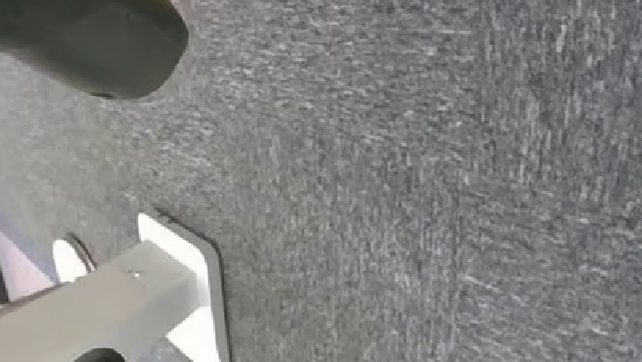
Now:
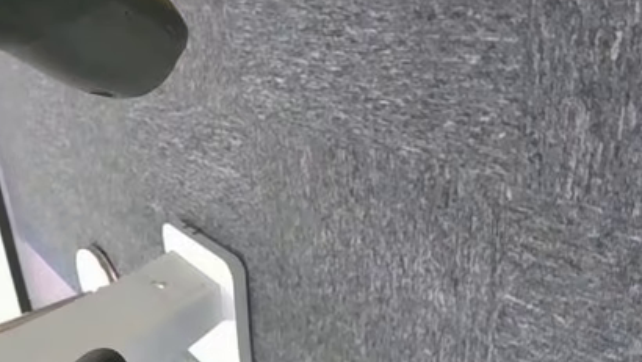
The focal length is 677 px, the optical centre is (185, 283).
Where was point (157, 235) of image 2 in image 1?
[132, 224]
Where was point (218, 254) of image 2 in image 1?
[192, 242]
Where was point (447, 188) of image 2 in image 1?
[408, 175]
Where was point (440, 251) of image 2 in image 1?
[404, 235]
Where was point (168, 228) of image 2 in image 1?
[143, 217]
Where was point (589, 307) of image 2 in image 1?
[543, 287]
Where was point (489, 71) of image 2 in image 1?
[445, 62]
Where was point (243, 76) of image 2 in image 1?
[213, 67]
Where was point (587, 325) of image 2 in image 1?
[542, 303]
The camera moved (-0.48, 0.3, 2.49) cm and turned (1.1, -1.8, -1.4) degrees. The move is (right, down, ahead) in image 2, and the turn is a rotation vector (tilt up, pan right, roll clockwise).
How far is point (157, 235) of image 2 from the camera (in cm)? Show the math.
Same point in image 1: (132, 224)
Lens distortion: small
Without the rotation = (132, 224) rotated by (-1.1, 1.8, 1.4) degrees = (155, 236)
Parallax in x = 155 - 157 = -2 px, too small to triangulate
Estimated depth: about 177.8 cm
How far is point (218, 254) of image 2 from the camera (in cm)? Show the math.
Same point in image 1: (192, 242)
Lens distortion: small
Without the rotation = (192, 242) rotated by (-1.1, 1.8, 1.4) degrees = (214, 255)
Parallax in x = 214 - 218 = -4 px, too small to triangulate
Estimated depth: about 143.0 cm
